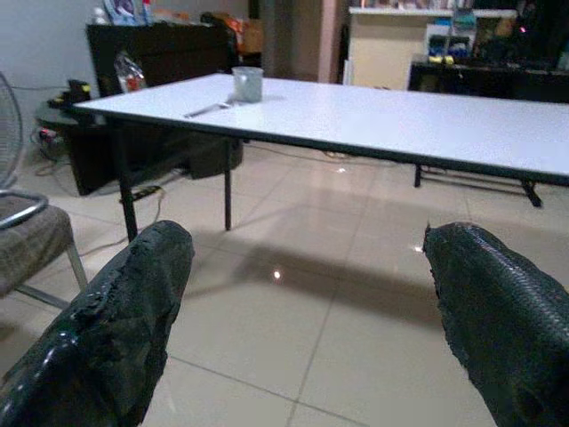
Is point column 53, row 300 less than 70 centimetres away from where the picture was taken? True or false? False
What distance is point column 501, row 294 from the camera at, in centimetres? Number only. 7.0
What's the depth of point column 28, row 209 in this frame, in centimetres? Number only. 92.1
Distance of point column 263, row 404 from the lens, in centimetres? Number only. 88.7
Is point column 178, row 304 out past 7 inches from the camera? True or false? False
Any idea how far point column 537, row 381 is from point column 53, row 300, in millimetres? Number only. 1369
